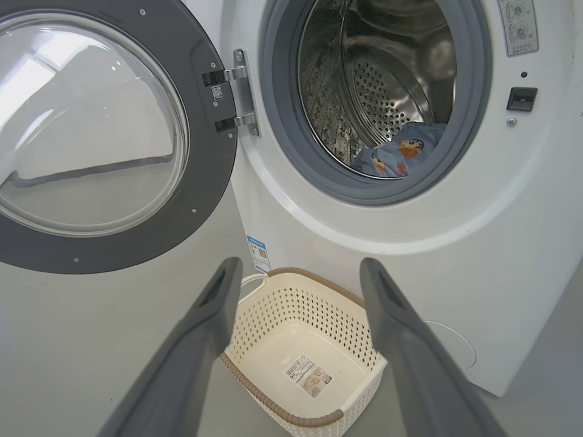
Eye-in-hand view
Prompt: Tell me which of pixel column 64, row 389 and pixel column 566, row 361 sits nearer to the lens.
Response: pixel column 566, row 361

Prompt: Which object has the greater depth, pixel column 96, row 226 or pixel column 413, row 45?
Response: pixel column 413, row 45

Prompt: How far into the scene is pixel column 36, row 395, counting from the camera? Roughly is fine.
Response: 56 centimetres

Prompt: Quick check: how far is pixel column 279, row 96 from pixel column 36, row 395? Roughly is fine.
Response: 73 centimetres

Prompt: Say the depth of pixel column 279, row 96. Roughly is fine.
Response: 46 centimetres

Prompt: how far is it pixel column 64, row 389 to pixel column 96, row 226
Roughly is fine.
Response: 38 centimetres

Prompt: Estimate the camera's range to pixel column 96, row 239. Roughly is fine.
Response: 44 centimetres

